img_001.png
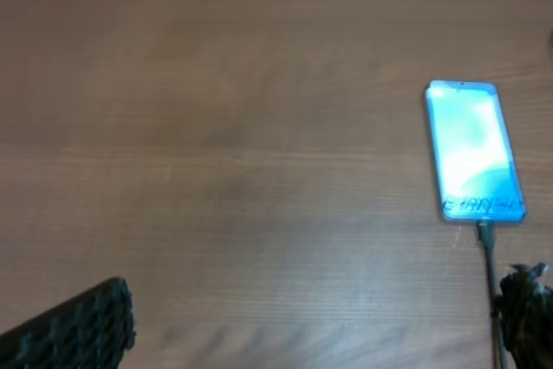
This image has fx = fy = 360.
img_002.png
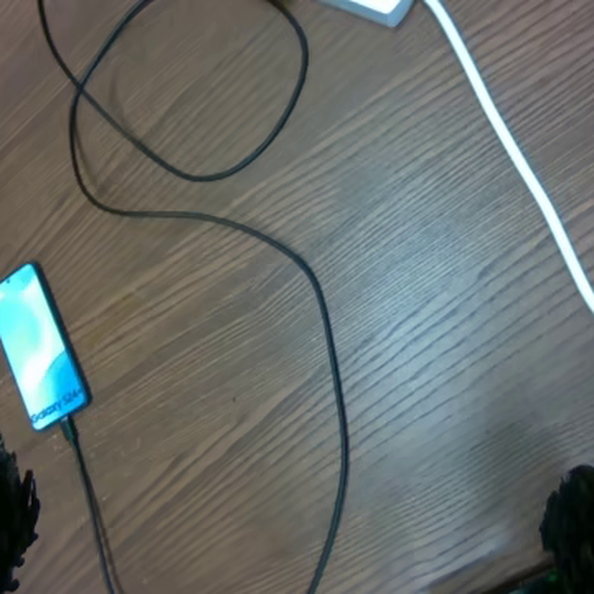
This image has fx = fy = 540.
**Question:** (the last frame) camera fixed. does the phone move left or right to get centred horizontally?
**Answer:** Right.

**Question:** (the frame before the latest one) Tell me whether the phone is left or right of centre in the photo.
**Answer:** Right.

